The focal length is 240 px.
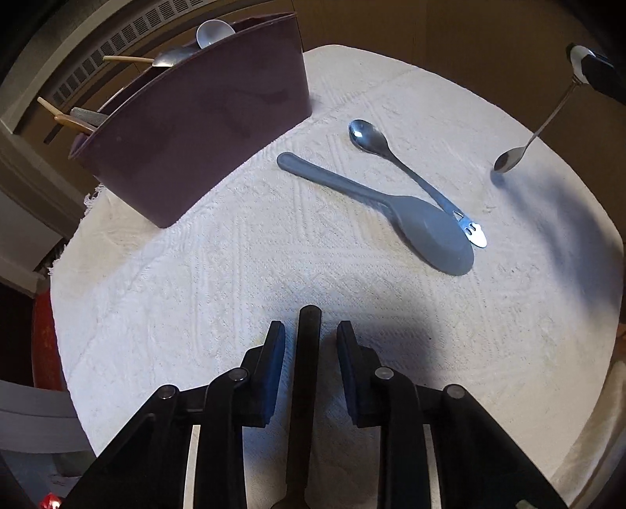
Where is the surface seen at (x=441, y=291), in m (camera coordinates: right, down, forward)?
(0.075, 0.015, 0.125)

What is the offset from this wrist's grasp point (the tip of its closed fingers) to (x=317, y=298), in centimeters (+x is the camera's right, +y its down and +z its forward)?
(0.3, -1.7, 0.4)

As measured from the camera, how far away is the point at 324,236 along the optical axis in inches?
5.82

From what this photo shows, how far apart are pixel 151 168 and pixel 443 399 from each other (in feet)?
0.648

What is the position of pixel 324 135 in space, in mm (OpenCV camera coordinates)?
(10, -110, 182)

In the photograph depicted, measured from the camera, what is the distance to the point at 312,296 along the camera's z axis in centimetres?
13.6

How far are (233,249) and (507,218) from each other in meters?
0.200

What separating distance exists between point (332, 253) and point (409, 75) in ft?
0.871

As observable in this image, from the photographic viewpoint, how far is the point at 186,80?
0.321ft

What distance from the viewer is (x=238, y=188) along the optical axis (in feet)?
0.568

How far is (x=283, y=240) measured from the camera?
15.1cm

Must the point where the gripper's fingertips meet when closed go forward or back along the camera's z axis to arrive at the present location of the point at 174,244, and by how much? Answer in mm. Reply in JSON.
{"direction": "forward", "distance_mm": 34}

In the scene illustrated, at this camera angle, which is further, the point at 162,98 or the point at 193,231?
the point at 193,231

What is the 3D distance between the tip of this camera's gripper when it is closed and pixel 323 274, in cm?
3.2

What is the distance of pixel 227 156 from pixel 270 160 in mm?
36

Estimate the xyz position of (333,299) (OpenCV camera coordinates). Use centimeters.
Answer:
(1.2, 1.8, 13.3)

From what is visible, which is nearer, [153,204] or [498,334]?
[498,334]

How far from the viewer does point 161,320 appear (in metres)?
0.143

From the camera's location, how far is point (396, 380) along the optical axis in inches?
2.88

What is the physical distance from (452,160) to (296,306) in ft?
0.540

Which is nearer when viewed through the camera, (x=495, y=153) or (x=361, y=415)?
(x=361, y=415)

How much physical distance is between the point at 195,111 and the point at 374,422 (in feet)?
0.616

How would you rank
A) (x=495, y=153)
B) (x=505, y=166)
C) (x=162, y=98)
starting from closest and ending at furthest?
(x=162, y=98)
(x=505, y=166)
(x=495, y=153)

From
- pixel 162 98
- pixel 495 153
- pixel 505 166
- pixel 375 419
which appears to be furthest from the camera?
pixel 495 153

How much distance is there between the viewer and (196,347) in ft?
0.438

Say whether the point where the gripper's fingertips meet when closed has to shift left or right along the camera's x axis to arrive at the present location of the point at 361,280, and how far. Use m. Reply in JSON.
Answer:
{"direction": "right", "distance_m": 0.028}

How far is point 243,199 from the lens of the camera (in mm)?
168
